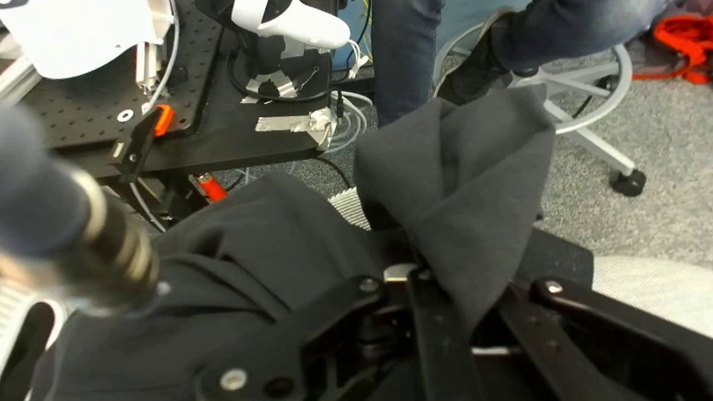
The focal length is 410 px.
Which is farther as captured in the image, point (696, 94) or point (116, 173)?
point (696, 94)

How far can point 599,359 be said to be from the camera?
0.107 metres

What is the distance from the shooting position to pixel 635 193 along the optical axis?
1147 mm

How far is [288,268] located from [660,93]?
5.307ft

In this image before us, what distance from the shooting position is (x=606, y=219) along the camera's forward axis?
1145 mm

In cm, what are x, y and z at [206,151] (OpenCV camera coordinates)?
(-15.9, -5.4, 43.2)

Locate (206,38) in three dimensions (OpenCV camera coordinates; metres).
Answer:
(-0.201, -0.219, 0.545)

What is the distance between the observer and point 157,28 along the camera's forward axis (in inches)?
19.37

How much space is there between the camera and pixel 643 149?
1245 millimetres

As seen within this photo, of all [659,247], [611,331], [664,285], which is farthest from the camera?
[659,247]

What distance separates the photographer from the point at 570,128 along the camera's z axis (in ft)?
3.284

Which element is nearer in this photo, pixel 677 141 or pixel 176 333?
pixel 176 333

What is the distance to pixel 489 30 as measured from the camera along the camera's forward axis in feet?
2.746

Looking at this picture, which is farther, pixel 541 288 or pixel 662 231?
pixel 662 231

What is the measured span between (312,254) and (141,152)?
0.331 m

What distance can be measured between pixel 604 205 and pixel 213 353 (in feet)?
4.148

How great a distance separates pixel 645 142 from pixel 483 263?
144.2cm

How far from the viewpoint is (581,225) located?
1144 millimetres

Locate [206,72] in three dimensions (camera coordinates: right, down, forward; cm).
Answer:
(-18.5, -16.0, 50.1)

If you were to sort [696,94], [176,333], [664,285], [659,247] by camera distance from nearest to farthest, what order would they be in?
1. [176,333]
2. [664,285]
3. [659,247]
4. [696,94]

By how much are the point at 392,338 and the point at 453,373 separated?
47 millimetres

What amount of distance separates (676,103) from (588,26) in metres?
1.066

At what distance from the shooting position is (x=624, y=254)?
42.81 inches
